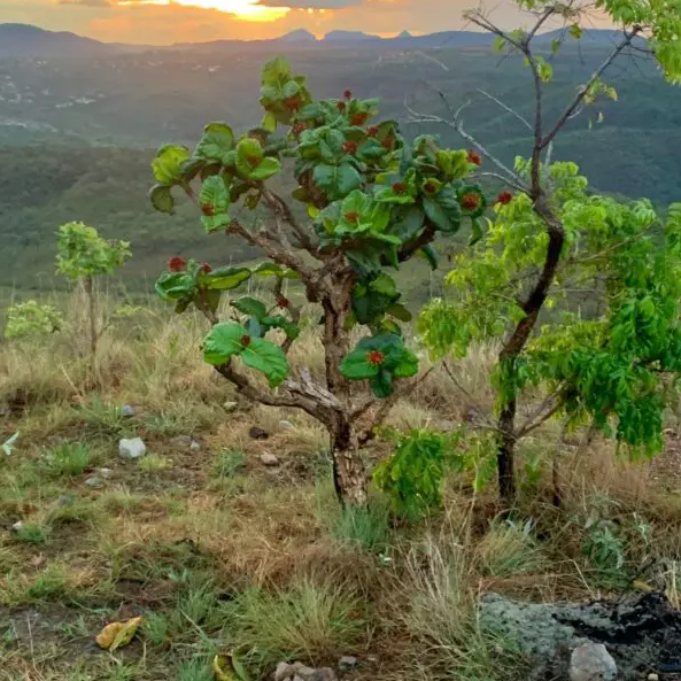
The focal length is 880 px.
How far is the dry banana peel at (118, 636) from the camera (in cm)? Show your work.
Edge pixels: (95, 643), (142, 620)
Real size ≈ 18.7 cm
Apparent size = √((142 - 95)² + (643 - 620)²) = 52 px
Depth = focal length · real size / apparent size = 880 · 18.7 / 52 = 316.5 cm
